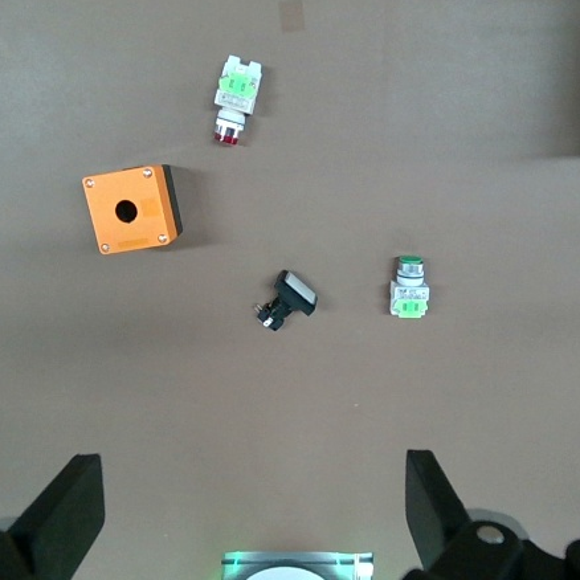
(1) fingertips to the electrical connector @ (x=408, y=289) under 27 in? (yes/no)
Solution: yes
